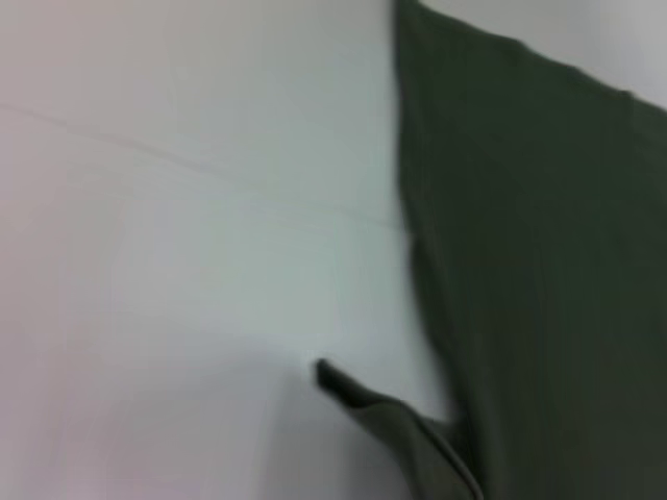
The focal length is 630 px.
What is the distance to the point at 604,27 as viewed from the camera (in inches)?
27.87

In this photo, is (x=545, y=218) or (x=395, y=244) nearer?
(x=395, y=244)

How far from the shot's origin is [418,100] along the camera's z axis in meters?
0.480

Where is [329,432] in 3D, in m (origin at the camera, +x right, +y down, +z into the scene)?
(0.002, 0.083, 0.295)

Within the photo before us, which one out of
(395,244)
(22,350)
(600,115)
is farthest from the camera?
(600,115)

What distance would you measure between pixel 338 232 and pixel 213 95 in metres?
0.118

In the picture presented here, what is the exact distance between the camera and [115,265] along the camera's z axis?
300 mm

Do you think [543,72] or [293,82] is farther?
[543,72]

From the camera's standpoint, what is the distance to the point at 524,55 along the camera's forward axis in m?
0.587

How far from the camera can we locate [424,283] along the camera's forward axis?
0.373 metres

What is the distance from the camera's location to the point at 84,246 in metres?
0.299

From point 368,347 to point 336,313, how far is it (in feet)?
0.081

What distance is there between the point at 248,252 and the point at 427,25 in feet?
1.046

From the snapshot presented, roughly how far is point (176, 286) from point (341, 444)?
10.8cm

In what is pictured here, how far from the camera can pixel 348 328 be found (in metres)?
0.334

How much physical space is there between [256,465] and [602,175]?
38.9 centimetres

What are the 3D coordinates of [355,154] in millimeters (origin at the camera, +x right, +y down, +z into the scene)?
(19, -65, 418)

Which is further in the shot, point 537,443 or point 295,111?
point 295,111

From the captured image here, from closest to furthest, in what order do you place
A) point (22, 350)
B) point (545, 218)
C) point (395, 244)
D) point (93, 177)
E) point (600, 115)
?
point (22, 350) < point (93, 177) < point (395, 244) < point (545, 218) < point (600, 115)

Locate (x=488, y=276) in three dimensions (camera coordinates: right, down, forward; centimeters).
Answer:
(10.1, 1.4, 39.7)

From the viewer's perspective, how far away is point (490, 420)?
32.0 cm

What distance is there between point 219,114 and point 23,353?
0.189m

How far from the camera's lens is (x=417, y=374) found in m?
0.335
